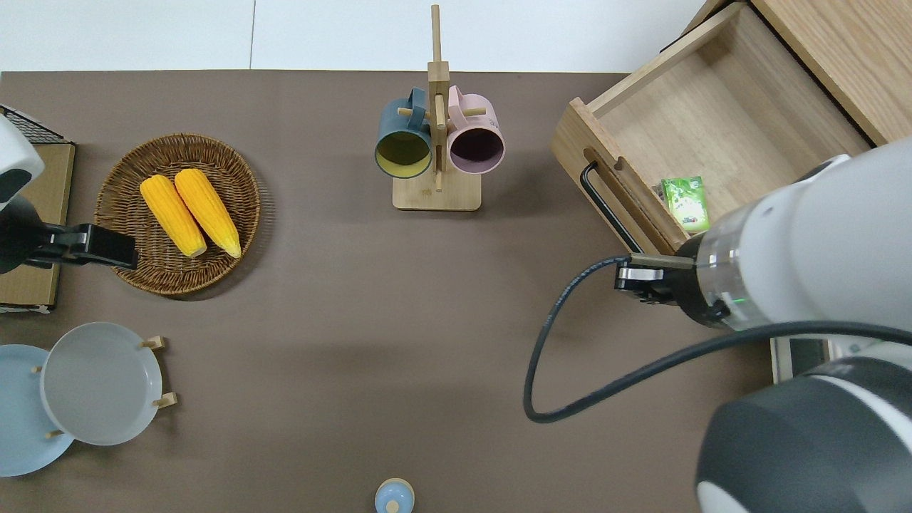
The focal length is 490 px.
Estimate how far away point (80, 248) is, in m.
0.427
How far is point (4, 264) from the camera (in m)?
0.398
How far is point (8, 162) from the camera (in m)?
0.347
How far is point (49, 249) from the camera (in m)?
0.429
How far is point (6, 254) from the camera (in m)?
0.391
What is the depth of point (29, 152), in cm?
35.6
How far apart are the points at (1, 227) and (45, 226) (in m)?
0.042
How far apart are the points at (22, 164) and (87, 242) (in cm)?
9.7
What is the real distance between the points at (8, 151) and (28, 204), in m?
0.084
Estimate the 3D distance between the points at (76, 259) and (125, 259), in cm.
3.9
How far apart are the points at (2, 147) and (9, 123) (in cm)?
2.6
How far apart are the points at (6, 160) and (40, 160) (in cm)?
1.9
